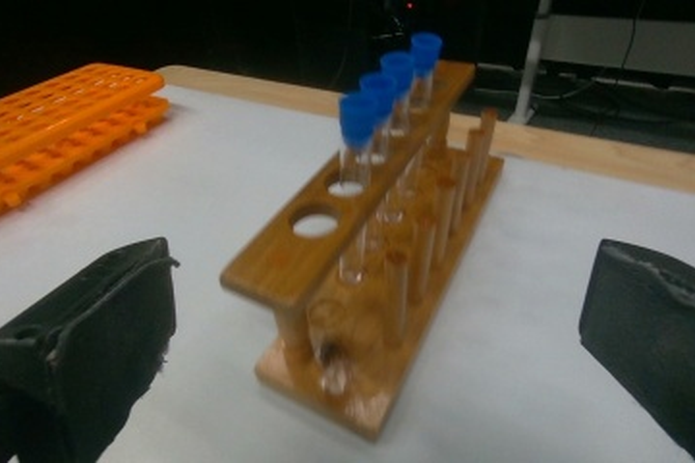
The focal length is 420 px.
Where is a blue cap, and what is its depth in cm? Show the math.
Location: (358, 103)
Edges: (358, 93), (358, 145)
Apparent span = 145 − 93 = 52 px
Physical span ≈ 2.1 cm
Depth = focal length × physical span / apparent span = 420 × 2.1 / 52 = 17.0 cm
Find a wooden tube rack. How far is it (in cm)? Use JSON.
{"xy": [280, 272], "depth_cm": 15.9}
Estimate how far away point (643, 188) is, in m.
0.312
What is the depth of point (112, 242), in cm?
31.5
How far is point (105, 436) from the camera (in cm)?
6.6
